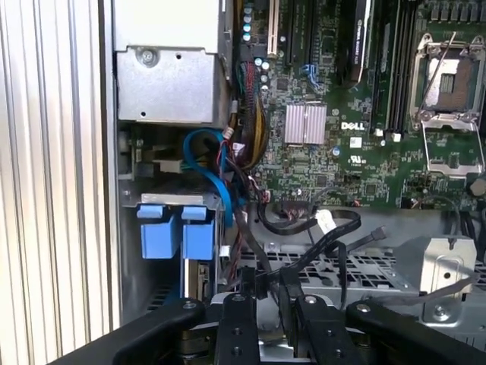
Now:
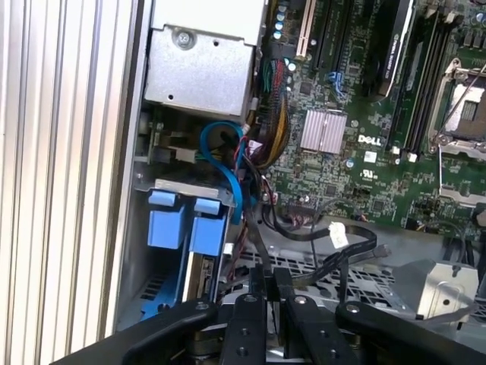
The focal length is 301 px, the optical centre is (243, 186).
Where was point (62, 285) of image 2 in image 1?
[75, 307]
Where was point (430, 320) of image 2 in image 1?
[432, 294]
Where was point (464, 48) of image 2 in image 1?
[432, 22]
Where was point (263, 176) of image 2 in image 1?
[250, 177]
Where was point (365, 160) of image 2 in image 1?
[351, 146]
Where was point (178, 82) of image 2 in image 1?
[147, 99]
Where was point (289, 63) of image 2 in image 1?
[262, 62]
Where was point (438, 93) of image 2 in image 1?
[414, 70]
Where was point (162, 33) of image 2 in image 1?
[126, 54]
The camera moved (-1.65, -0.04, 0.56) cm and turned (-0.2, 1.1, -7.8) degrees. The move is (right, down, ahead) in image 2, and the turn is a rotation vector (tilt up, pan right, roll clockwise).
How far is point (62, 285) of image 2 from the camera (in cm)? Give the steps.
Same point in image 1: (75, 307)
Lens distortion: small
Without the rotation = (75, 307) rotated by (0.2, -1.1, 7.8) degrees = (53, 283)
Disparity in x = 53 - 62 = -9 px, too small to triangulate
Depth by eye ≈ 38.8 cm
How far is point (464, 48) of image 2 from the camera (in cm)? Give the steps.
Same point in image 1: (432, 22)
Lens distortion: small
Without the rotation = (432, 22) rotated by (0.2, -1.1, 7.8) degrees = (445, 49)
Disparity in x = 445 - 464 = -19 px
Pixels from centre = 445 - 243 = 202 px
Depth = (focal length × move right - pixels from centre × move ahead) / disparity = (301 × (-1.65) - 202 × 0.56) / (-19) = (-496.65 - 113.12) / (-19) = -609.77 / (-19) = 32.1 cm
